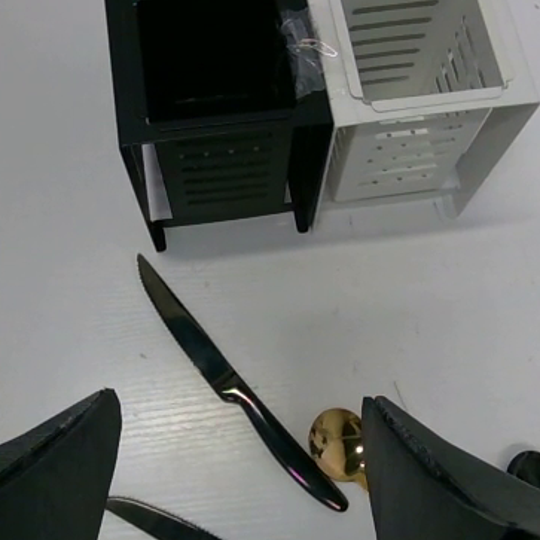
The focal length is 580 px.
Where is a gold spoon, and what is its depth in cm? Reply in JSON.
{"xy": [333, 433], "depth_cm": 35.9}
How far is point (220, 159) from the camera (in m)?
0.320
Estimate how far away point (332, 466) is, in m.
0.357
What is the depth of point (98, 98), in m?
0.438
